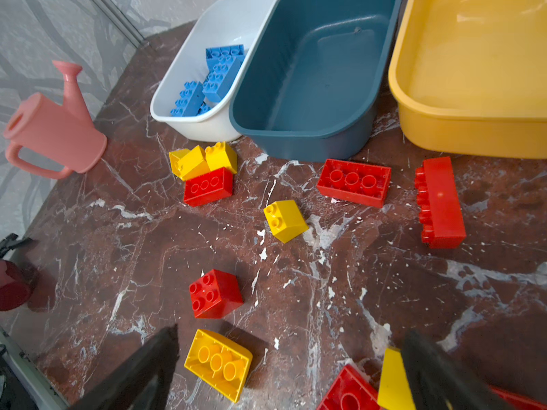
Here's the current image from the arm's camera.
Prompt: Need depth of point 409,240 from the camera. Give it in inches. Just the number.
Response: 7.8

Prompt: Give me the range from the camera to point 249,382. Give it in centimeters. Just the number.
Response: 21.3

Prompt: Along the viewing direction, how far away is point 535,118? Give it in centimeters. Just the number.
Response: 13.3

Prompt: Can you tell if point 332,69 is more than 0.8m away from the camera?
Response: no

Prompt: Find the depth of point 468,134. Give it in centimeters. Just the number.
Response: 17.0

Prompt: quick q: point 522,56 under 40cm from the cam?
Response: yes

